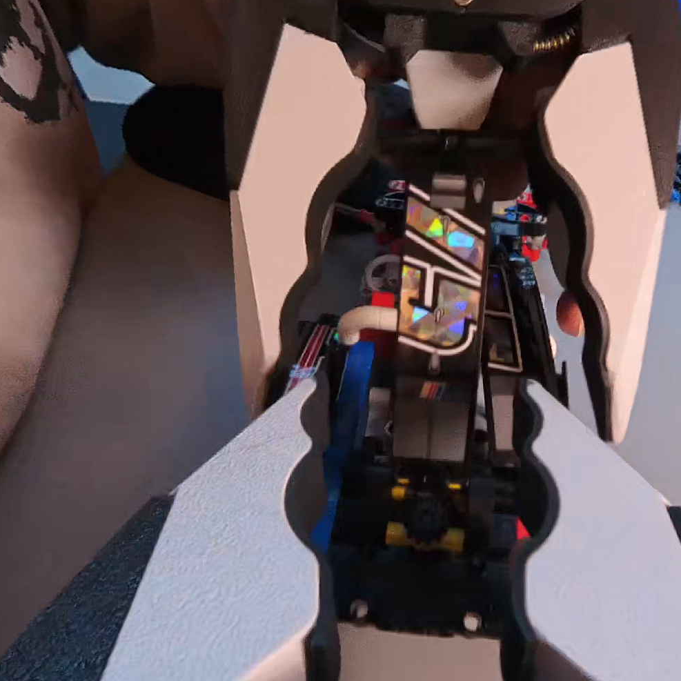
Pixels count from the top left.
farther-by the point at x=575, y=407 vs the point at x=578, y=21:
9.2 cm
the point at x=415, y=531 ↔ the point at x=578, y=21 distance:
13.8 cm
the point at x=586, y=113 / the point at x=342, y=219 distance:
18.3 cm
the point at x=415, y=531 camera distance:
15.2 cm
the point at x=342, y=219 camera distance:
31.7 cm
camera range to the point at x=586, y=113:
14.3 cm
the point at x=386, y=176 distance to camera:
31.4 cm
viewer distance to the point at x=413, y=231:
15.4 cm
